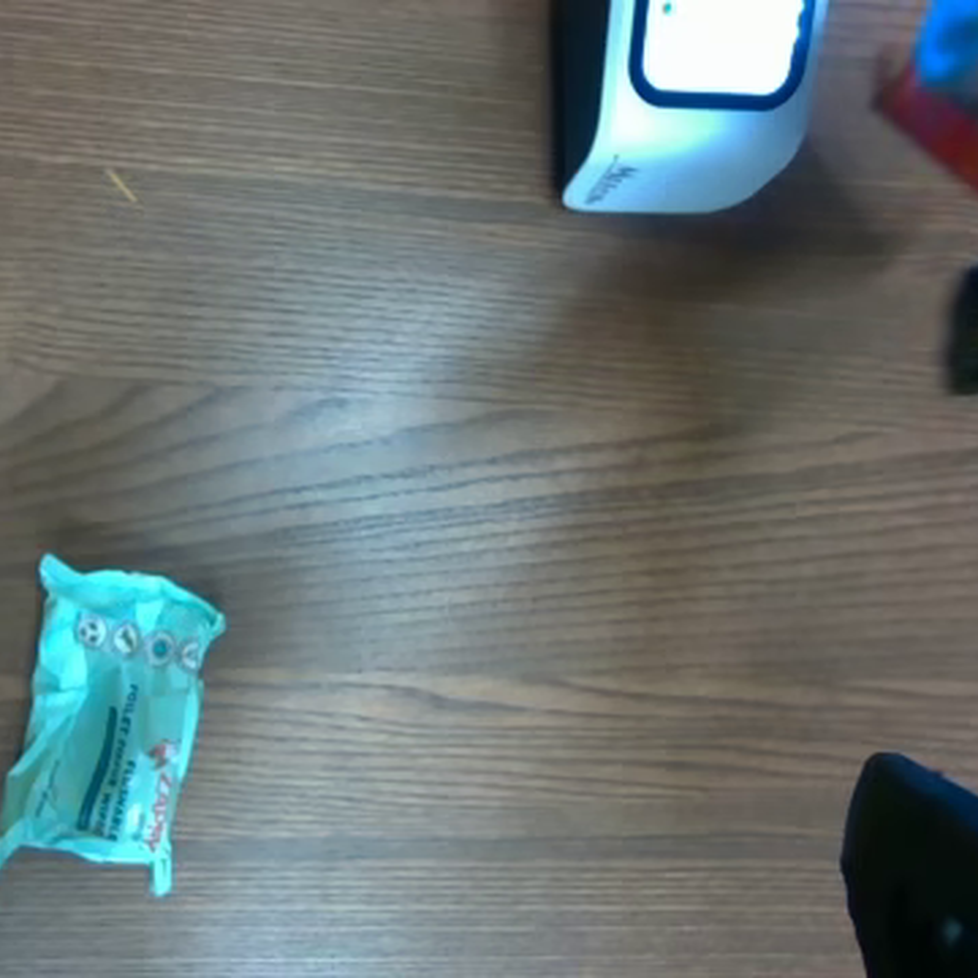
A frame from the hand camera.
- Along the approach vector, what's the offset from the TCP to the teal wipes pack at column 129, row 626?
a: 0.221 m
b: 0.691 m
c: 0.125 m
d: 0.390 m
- a: 0.221 m
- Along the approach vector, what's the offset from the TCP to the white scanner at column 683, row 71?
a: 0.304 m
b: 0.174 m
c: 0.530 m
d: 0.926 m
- a: 0.304 m
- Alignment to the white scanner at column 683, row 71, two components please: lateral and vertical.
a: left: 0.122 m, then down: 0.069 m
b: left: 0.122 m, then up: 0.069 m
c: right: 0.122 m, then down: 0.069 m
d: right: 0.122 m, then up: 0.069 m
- d: right: 0.122 m, then up: 0.069 m
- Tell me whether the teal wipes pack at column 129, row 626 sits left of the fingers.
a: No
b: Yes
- b: Yes
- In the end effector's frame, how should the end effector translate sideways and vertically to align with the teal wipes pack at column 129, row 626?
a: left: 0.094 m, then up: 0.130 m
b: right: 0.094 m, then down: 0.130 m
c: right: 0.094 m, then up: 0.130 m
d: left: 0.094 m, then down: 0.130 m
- d: left: 0.094 m, then down: 0.130 m
